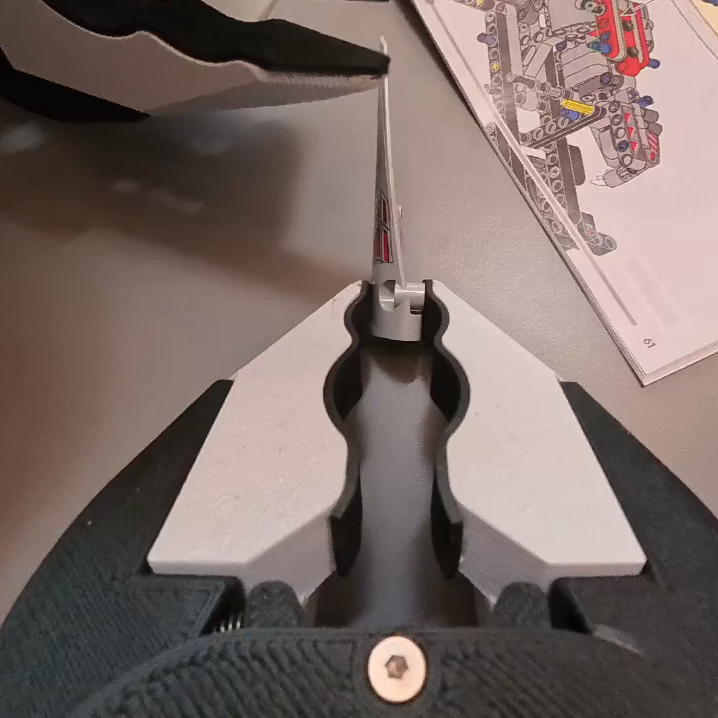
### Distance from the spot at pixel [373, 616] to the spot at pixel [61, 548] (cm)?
9.2 cm

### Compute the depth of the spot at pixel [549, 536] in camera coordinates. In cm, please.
6.6 cm

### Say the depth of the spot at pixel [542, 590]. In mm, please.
63 mm

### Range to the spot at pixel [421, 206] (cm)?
16.1 cm

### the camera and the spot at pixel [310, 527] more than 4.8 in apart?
no

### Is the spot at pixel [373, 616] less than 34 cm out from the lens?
yes

